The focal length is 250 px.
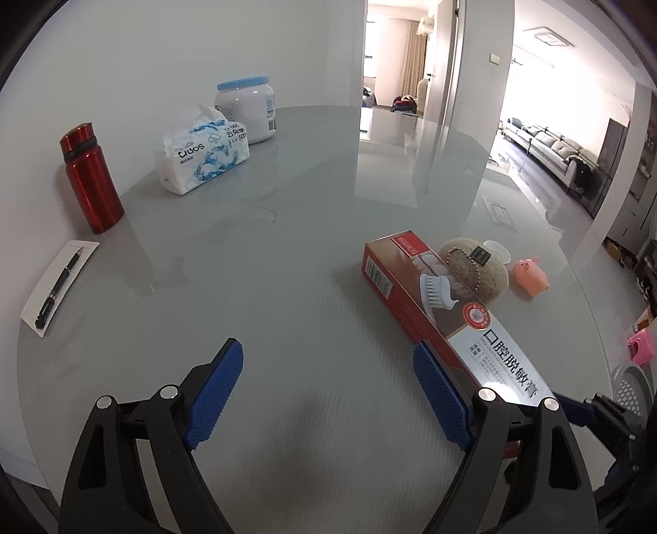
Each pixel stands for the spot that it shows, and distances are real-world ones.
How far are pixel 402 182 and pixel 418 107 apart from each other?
361.3 cm

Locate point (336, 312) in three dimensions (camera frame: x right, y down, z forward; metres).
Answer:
(0.006, 0.031, 0.210)

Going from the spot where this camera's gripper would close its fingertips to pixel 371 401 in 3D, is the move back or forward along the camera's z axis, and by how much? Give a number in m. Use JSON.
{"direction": "forward", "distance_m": 0.028}

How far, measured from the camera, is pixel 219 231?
0.28 meters

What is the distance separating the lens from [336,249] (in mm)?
263

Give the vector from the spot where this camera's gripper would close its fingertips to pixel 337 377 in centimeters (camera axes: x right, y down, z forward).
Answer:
(0.6, 3.9, 4.0)

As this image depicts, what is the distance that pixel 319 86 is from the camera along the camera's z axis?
152.4 centimetres

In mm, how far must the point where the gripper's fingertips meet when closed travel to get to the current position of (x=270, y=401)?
71

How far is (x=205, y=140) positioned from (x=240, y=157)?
0.09m

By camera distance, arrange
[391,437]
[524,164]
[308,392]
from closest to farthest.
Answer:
[391,437]
[308,392]
[524,164]

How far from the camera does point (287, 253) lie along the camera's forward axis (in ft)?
0.84

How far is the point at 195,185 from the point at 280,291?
0.28m

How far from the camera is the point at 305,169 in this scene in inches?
15.77

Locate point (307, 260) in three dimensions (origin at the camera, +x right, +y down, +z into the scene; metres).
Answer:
(-0.022, -0.015, 0.250)

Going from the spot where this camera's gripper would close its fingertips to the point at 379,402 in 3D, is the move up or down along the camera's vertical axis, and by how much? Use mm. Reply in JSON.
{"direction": "down", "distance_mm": 54}

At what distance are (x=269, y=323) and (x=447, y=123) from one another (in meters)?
2.31

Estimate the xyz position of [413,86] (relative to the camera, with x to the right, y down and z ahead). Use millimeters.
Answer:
(1818, -4099, 4129)

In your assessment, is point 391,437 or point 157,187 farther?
point 157,187

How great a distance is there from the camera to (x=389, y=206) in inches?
12.87

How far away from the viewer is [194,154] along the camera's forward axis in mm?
321

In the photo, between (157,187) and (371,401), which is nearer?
(371,401)

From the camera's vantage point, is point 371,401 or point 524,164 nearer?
point 371,401

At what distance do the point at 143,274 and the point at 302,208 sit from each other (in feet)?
0.70

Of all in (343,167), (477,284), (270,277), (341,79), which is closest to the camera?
(477,284)

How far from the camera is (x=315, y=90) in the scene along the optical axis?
4.901ft

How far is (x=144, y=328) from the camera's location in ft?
0.61

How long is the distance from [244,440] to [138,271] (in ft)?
0.74
